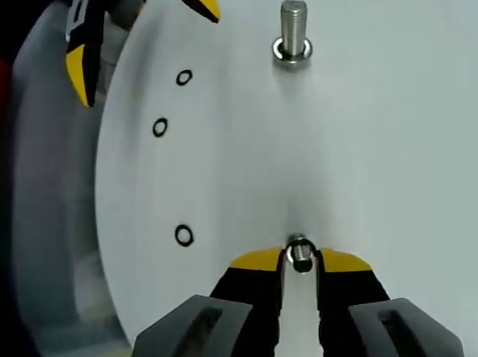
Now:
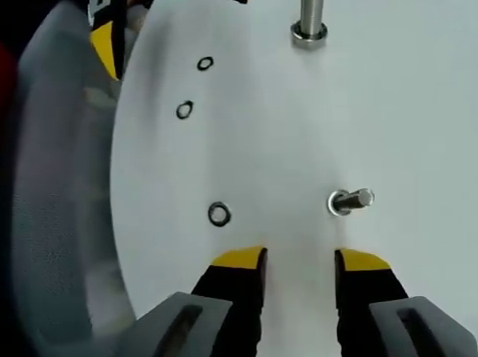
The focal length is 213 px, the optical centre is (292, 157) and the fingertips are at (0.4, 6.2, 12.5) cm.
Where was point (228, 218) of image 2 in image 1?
[192, 239]
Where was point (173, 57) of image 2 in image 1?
[156, 67]
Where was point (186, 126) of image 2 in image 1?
[161, 144]
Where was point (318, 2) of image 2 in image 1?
[300, 20]
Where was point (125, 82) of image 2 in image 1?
[110, 92]
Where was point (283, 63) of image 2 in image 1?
[263, 83]
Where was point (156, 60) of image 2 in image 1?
[142, 68]
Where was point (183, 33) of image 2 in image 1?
[167, 41]
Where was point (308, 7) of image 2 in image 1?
[289, 25]
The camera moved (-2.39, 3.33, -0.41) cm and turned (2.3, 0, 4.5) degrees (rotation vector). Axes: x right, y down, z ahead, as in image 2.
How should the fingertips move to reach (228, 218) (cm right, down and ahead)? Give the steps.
Match in image 1: (192, 239)
Lens distortion: too large to triangulate
Estimated depth: about 15.0 cm
Right of the camera: about -4.8 cm
Down from the camera: about 4.6 cm
From the fingertips = (right, down, depth) - fingertips = (-4.8, 4.6, 15.0) - (0.4, 6.2, 12.5) = (-5.2, -1.6, 2.5) cm
Between the fingers? no
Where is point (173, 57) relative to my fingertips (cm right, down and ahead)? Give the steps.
Match in image 1: (156, 67)
Lens distortion: too large to triangulate
Estimated depth: about 19.5 cm
Right of the camera: about -13.5 cm
Down from the camera: about -11.4 cm
From the fingertips = (right, down, depth) - fingertips = (-13.5, -11.4, 19.5) - (0.4, 6.2, 12.5) = (-13.9, -17.6, 7.0) cm
Between the fingers? no
